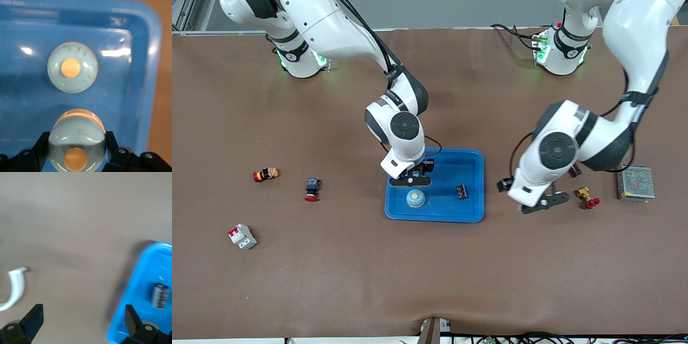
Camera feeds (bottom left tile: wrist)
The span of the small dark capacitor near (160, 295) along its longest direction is 5.1 cm.
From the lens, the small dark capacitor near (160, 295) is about 28.2 cm away.
